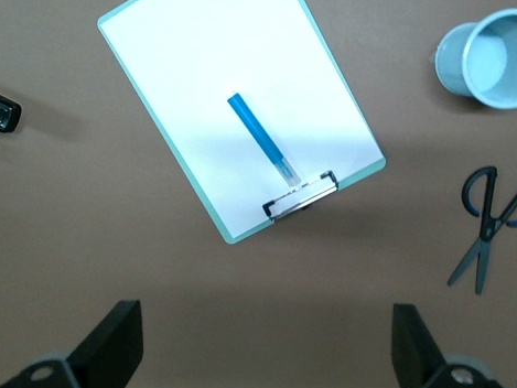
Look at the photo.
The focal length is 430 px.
Q: whats the distance gripper tips -> the clipboard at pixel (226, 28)
Round it. Spell it out.
A: thirty-nine centimetres
Q: How far does the hand have to reach forward to get level with the blue marker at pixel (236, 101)? Round it. Spell it out.
A: thirty-four centimetres
Q: Left or right of the gripper: the blue marker?
A: left
